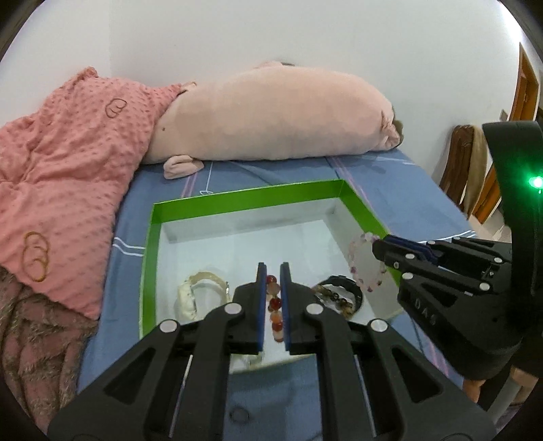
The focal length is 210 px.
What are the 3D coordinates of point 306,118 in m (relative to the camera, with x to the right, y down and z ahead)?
(0.072, -0.199, 0.388)

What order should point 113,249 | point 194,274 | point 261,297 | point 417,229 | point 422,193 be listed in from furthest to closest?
point 422,193 > point 417,229 > point 113,249 > point 194,274 > point 261,297

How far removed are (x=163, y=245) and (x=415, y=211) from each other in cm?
47.0

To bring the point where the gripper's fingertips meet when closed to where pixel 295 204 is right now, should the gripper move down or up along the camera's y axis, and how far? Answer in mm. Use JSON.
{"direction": "up", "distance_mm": 51}

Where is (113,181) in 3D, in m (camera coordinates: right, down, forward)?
(-0.293, -0.064, 0.300)

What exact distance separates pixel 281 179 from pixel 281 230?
0.129 m

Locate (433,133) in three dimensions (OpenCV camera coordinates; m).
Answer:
(0.780, -0.397, 0.723)

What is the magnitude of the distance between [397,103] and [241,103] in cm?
63.6

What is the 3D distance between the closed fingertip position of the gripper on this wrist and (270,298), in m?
0.018

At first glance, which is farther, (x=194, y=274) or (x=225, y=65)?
(x=225, y=65)

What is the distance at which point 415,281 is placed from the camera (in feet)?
0.297

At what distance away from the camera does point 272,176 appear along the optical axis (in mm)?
408

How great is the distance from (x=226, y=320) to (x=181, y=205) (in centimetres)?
21.0

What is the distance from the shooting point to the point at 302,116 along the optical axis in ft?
1.268

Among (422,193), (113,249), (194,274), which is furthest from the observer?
(422,193)

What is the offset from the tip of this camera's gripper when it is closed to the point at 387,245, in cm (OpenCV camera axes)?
(9.6, -1.1, 2.1)

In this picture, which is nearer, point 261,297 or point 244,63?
point 261,297

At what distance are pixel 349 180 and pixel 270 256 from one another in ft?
0.861

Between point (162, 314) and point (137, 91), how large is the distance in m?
0.459

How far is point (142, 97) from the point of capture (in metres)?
0.349

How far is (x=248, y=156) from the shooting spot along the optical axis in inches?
16.61

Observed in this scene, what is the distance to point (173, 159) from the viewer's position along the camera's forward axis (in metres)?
0.372

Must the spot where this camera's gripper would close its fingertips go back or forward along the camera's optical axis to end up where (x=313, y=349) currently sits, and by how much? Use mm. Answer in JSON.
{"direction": "back", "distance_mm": 65}

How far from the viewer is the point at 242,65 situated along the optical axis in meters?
0.485

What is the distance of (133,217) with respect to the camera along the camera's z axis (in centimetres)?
30.8

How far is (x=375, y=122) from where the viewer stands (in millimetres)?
415

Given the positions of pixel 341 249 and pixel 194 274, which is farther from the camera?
pixel 341 249
